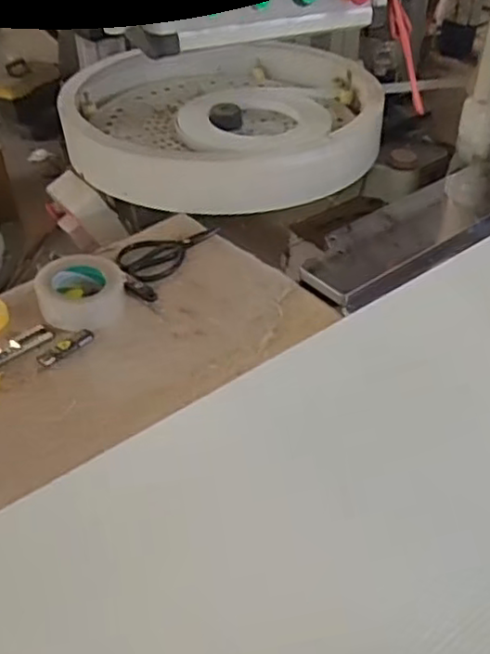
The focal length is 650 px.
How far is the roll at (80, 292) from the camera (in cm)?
94.0
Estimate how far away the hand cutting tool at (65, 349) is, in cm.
89.4
